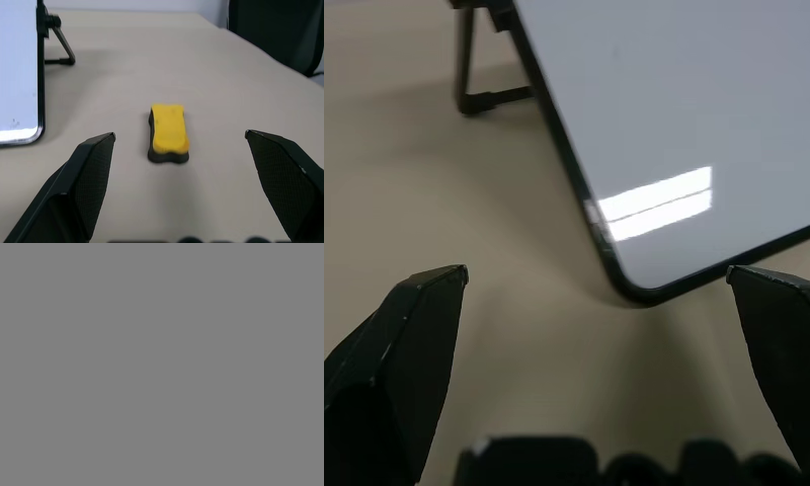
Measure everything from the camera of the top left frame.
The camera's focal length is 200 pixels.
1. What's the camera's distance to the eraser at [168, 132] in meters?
0.194
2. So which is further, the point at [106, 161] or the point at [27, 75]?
point at [27, 75]
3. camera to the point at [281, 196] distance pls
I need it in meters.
0.074
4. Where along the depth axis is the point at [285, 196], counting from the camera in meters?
0.072
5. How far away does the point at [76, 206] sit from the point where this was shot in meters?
0.061
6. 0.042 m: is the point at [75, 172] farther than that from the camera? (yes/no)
Yes.
